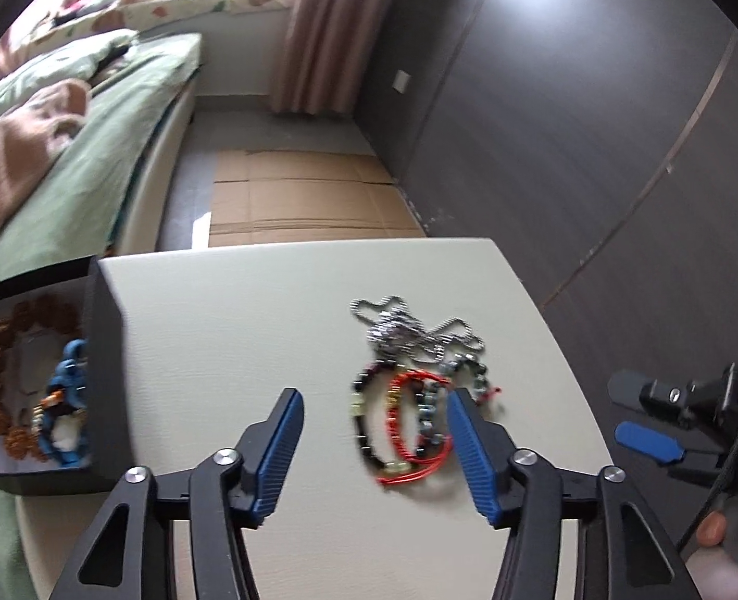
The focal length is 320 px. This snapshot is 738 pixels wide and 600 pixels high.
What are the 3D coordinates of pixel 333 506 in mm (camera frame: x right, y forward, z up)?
(-19, 145, -110)

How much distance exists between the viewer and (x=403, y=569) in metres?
0.13

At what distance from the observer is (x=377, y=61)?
121.8 cm

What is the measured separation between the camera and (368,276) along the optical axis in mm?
251

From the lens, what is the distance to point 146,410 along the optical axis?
5.60 inches

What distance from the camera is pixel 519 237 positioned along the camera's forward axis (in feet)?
2.27

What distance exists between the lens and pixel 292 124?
1.34 meters

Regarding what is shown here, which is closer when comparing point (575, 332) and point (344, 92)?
point (575, 332)

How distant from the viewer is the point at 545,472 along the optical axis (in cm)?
6.5

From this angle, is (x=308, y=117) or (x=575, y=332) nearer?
(x=575, y=332)

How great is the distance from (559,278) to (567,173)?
0.23m

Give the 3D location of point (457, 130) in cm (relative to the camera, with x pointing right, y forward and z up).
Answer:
(26.1, 84.0, 51.0)

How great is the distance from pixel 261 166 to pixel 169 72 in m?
0.55

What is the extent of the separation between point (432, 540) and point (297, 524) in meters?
0.08

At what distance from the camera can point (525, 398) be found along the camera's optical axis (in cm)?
21.9

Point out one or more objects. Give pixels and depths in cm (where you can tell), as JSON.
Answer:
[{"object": "open black box", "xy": [105, 366], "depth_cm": 11.8}, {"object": "red cord bracelet", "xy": [413, 434]}, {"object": "silver ball chain", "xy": [413, 327]}, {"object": "pale bench", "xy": [277, 324], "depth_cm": 20.4}, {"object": "black bead bracelet", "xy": [362, 433]}]

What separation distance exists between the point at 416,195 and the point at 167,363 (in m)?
1.05

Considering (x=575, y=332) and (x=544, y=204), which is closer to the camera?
(x=575, y=332)
